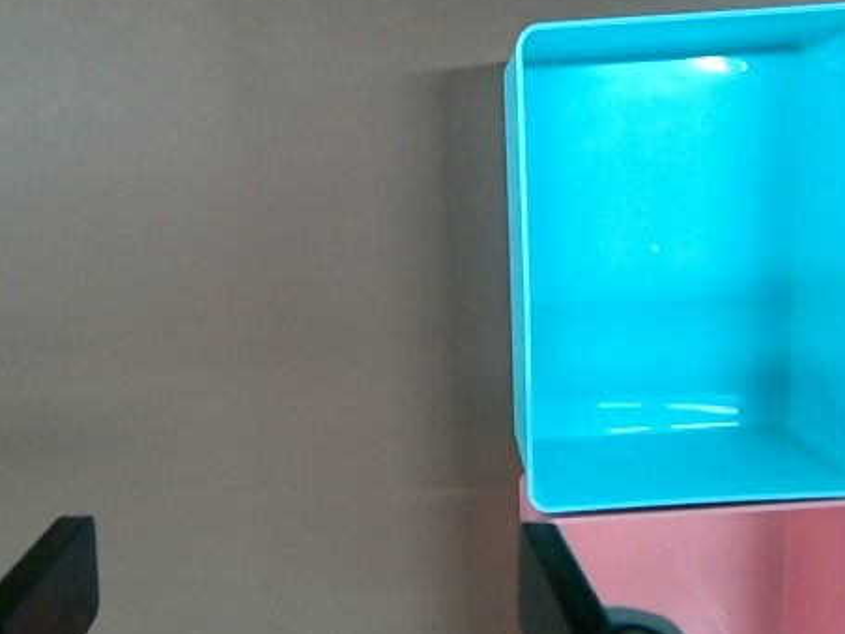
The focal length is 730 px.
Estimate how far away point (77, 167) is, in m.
0.551
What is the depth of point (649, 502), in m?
0.481
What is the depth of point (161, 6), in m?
0.529
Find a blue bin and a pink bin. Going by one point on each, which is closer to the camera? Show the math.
Blue bin: pixel (707, 159), depth ~ 54.2 cm
Pink bin: pixel (750, 578), depth ~ 59.8 cm
Depths: 54.2 < 59.8
Closer: blue bin
